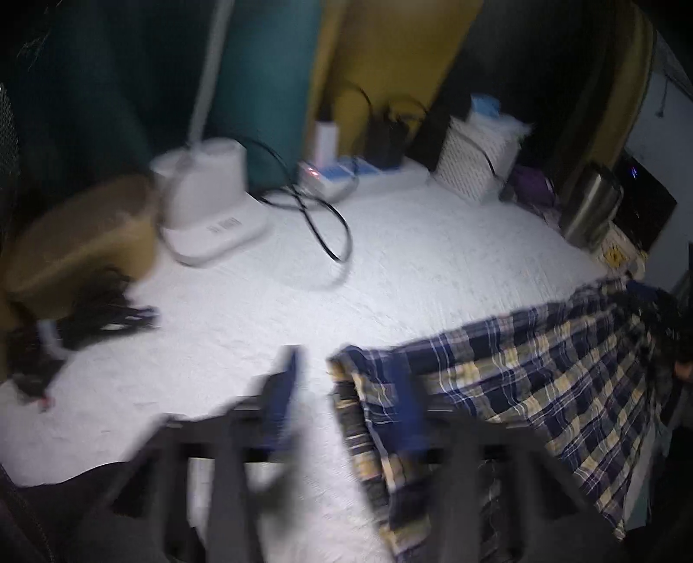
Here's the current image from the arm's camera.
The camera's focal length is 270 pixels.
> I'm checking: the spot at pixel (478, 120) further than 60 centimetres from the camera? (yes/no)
No
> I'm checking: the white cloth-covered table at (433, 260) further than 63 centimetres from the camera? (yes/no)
No
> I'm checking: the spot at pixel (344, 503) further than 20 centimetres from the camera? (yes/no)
No
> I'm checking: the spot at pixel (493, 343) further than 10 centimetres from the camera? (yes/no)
Yes
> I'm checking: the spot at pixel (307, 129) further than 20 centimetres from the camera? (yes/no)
Yes
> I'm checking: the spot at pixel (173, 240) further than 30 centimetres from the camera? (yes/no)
No
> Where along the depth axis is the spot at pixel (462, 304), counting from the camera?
~22.6 centimetres
